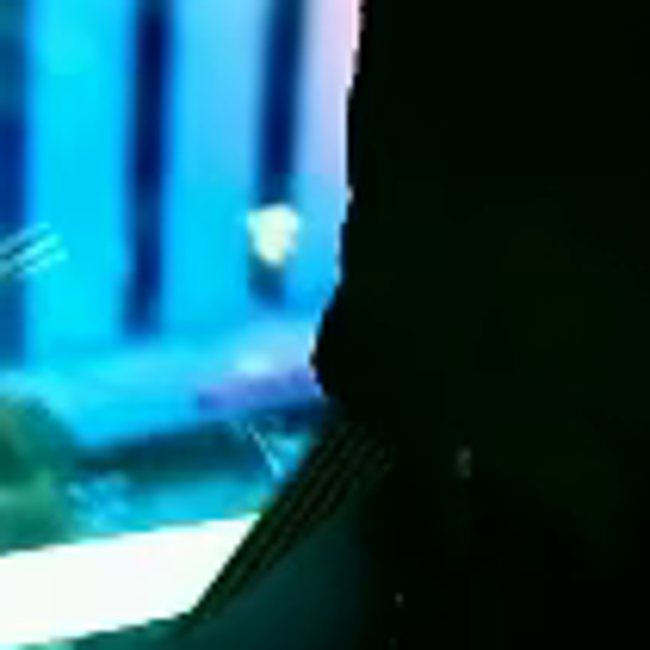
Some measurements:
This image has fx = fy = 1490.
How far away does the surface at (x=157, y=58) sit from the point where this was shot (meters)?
approximately 0.19 m
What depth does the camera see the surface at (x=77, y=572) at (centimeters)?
approximately 21 cm
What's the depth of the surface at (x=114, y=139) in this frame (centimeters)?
approximately 19 cm
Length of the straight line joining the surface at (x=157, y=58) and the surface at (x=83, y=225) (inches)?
approximately 1 in
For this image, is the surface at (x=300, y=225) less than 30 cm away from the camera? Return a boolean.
true
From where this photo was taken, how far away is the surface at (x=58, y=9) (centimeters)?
approximately 18 cm
